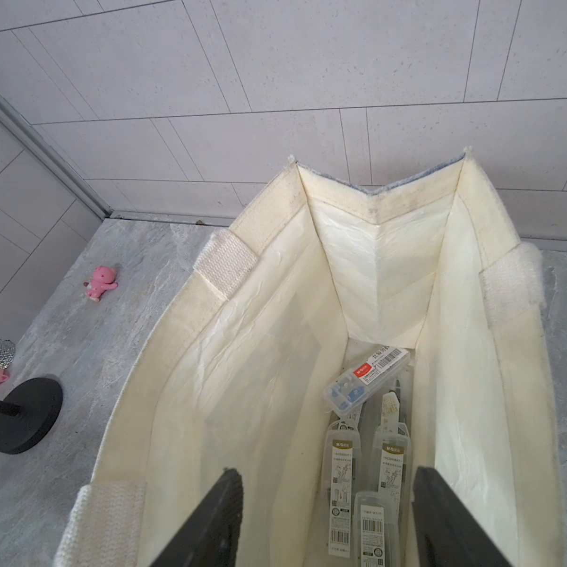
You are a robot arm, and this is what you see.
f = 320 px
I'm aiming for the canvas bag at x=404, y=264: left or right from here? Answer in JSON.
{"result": "right"}
